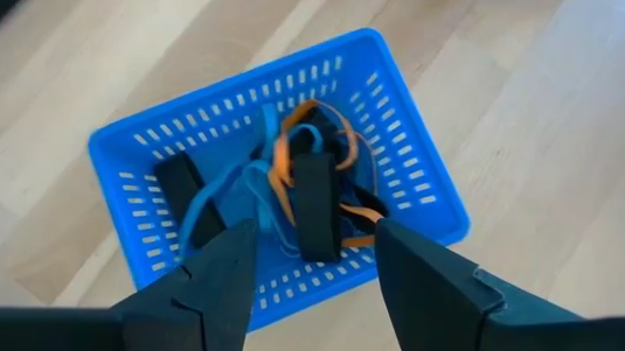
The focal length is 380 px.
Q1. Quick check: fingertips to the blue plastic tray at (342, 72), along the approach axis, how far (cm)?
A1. 12.4 cm.

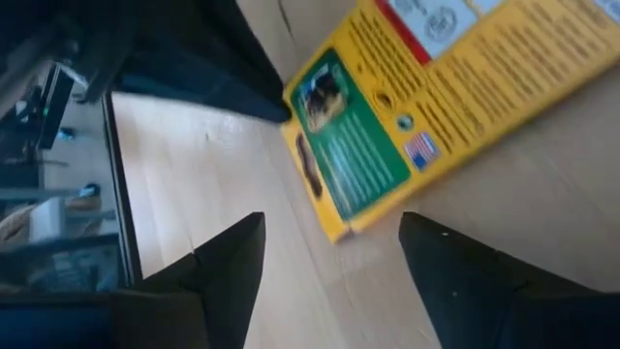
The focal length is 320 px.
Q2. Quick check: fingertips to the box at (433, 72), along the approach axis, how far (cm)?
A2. 0.7 cm.

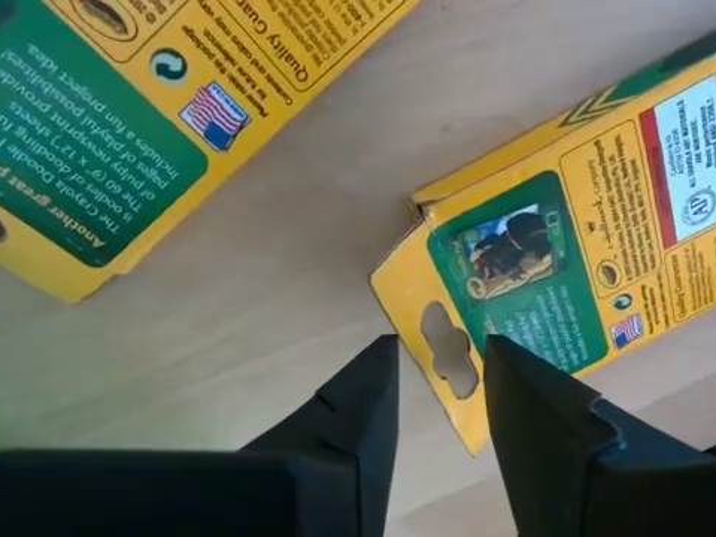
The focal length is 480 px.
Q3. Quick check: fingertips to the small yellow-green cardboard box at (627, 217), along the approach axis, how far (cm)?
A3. 1.6 cm.

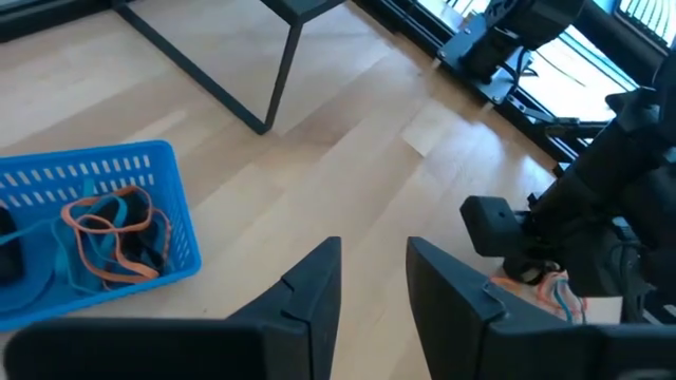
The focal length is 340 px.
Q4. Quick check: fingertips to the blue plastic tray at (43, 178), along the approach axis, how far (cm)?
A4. 13.9 cm.

